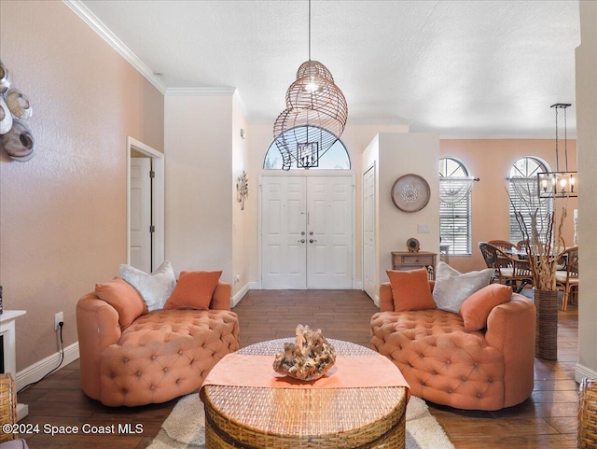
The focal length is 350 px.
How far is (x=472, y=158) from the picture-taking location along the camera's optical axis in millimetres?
7129

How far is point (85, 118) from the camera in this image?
3.20 metres

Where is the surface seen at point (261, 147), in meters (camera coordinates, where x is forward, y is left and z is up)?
(6.30, 0.67, 1.39)

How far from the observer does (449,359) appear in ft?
7.13

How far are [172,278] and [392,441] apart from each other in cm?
238

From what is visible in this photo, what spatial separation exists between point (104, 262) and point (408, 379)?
9.88ft

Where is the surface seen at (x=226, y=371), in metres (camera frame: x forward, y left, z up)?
(1.74, 0.36, -0.74)

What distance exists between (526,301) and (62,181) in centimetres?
364

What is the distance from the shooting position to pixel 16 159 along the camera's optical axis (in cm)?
243

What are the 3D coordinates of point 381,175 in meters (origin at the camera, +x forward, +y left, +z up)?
(4.92, -1.19, 0.70)

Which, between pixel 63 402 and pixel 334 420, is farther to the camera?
pixel 63 402

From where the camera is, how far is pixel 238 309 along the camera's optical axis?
4824mm

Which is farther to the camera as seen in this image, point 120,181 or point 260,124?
point 260,124

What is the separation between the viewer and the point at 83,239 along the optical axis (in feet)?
10.4

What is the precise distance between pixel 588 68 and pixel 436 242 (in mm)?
2754

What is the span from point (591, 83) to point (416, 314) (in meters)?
2.13

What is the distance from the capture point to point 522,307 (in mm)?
2221

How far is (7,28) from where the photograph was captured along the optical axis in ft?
7.80

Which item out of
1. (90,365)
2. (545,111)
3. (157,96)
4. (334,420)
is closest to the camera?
(334,420)

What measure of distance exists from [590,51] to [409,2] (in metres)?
1.41

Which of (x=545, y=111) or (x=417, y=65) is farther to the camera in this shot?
(x=545, y=111)

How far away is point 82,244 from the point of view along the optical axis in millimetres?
3146

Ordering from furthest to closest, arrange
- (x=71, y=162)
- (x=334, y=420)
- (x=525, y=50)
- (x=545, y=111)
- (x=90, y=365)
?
(x=545, y=111) > (x=525, y=50) > (x=71, y=162) > (x=90, y=365) > (x=334, y=420)
